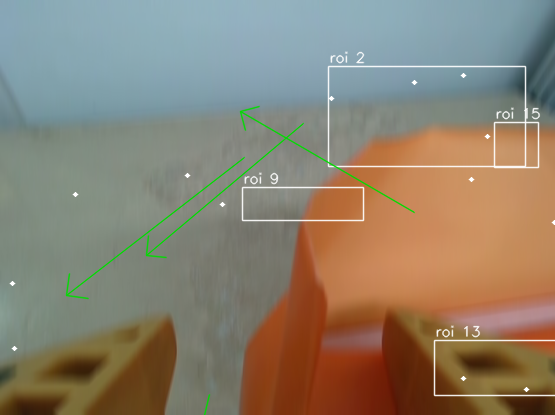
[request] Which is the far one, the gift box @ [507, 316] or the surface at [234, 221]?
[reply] the surface at [234, 221]
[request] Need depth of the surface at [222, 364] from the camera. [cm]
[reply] 23.7 centimetres
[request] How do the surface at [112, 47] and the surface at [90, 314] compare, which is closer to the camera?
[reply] the surface at [90, 314]
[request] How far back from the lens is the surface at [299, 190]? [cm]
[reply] 37.9 centimetres
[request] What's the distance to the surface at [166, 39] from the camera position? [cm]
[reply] 47.5 centimetres
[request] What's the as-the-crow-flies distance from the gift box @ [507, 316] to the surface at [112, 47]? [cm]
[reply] 53.4 centimetres
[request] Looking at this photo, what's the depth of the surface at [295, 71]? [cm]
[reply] 56.0 centimetres
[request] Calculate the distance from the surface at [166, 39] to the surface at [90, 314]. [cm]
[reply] 38.7 centimetres
